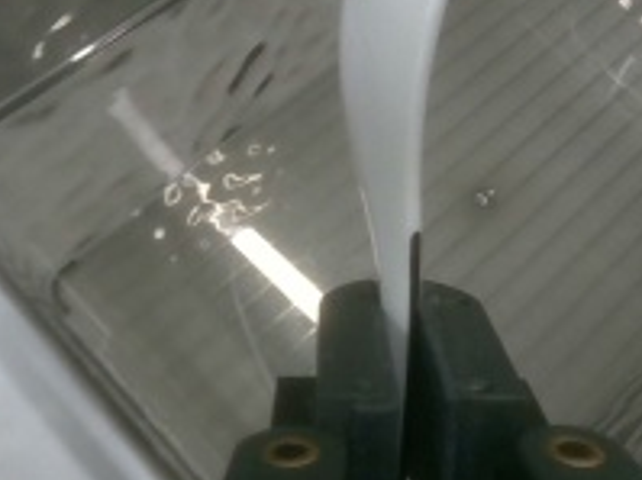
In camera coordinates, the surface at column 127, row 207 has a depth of 23 cm.
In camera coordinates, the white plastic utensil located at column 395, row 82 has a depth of 9 cm.
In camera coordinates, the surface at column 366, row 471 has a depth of 7 cm.
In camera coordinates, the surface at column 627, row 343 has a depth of 22 cm.
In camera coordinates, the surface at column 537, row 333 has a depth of 22 cm.
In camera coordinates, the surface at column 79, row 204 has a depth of 21 cm.
